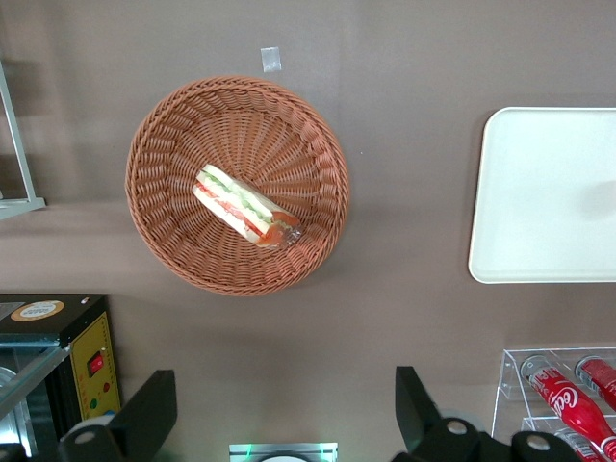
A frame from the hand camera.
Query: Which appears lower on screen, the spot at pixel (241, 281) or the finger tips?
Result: The finger tips
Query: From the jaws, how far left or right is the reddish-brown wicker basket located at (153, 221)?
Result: Left: 8.1in
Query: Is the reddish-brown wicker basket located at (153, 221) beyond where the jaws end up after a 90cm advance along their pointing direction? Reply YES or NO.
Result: NO
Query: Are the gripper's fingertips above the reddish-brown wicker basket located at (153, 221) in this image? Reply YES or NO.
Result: NO
